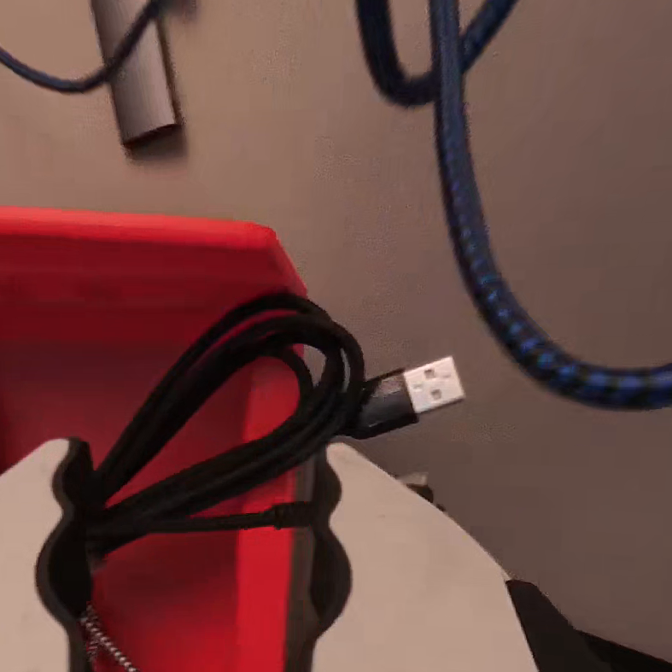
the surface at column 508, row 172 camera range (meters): 0.269
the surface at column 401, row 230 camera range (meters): 0.261
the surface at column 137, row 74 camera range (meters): 0.241
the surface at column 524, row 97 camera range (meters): 0.272
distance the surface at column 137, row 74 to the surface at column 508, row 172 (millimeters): 129
